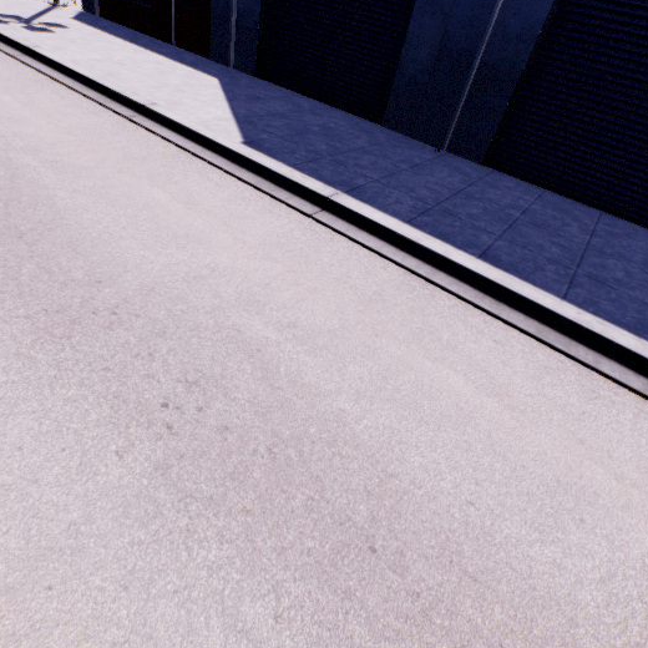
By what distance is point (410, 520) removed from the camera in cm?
310

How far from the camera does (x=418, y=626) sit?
8.59 feet

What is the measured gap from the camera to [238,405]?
11.6 feet

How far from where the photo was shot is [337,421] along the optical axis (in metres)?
3.61

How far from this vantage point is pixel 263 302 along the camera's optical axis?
182 inches

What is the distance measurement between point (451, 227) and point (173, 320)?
15.5ft

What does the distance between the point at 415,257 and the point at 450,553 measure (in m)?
4.05

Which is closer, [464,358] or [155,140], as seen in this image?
[464,358]

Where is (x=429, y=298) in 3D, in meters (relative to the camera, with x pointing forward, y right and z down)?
(5.38, 1.41, -0.36)

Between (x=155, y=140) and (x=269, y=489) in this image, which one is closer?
(x=269, y=489)

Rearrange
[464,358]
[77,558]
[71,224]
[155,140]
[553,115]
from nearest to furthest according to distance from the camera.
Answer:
[77,558], [464,358], [71,224], [155,140], [553,115]

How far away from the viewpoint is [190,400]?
3.45 metres

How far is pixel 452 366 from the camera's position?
4.46 m

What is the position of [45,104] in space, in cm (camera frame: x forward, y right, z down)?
(789, -578, -457)

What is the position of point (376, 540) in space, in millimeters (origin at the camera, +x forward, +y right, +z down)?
(2942, 373, 1526)

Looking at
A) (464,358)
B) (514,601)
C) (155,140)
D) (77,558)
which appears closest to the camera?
(77,558)

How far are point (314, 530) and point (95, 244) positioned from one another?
4.10 metres

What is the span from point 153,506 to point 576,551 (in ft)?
10.3

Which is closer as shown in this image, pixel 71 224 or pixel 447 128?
pixel 71 224

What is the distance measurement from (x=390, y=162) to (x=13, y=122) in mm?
7289

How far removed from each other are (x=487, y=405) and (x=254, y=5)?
13424 mm

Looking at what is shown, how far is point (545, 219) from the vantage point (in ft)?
25.5

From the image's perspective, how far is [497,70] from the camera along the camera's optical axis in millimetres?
8846
